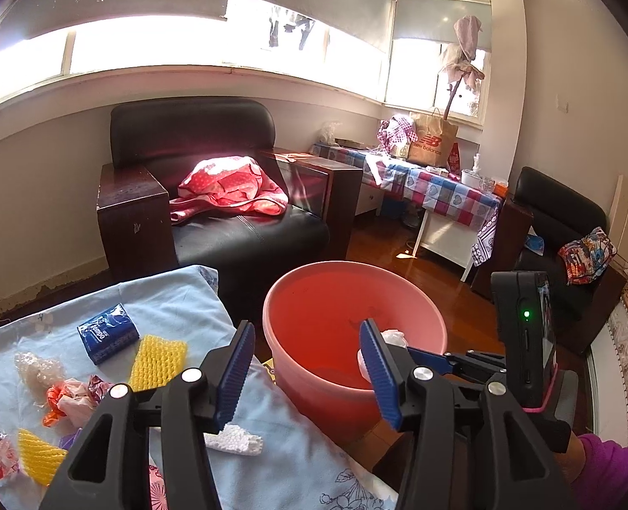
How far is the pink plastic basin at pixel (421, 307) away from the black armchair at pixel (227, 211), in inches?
29.1 inches
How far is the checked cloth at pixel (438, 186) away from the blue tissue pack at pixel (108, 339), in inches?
58.8 inches
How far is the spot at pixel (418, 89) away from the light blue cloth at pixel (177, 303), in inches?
95.7 inches
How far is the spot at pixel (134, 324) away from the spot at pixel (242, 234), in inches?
20.9 inches
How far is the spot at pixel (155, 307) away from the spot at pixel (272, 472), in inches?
10.1 inches
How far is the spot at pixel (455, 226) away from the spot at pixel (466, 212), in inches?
5.1 inches
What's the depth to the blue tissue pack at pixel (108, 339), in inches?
8.5 inches
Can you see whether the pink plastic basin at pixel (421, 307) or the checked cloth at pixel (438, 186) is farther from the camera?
The checked cloth
